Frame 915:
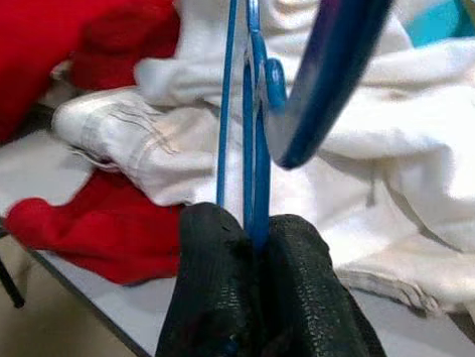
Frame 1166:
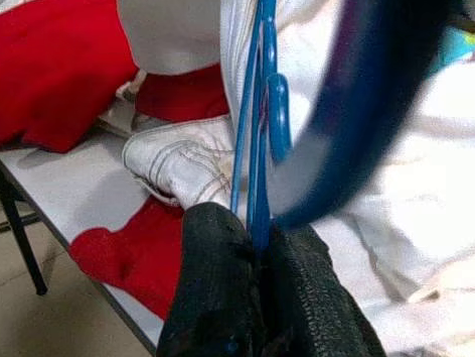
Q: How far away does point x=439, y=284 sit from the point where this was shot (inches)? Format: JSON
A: {"estimate_in": 8.4}
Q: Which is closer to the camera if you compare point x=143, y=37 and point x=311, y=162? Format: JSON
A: {"estimate": "point x=311, y=162"}
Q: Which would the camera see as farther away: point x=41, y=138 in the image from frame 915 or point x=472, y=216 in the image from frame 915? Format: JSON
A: {"estimate": "point x=41, y=138 in the image from frame 915"}
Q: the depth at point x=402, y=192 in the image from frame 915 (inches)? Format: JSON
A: {"estimate_in": 8.5}
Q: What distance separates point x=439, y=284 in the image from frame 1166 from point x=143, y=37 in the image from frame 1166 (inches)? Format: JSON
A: {"estimate_in": 10.0}
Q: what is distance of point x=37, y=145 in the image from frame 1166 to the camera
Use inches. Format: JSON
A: {"estimate_in": 14.4}
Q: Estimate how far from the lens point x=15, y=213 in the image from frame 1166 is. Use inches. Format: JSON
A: {"estimate_in": 34.8}
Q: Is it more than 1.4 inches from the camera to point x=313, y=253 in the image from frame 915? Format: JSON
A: {"estimate": true}
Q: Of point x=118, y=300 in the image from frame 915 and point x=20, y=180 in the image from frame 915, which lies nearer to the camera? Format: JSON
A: {"estimate": "point x=118, y=300 in the image from frame 915"}
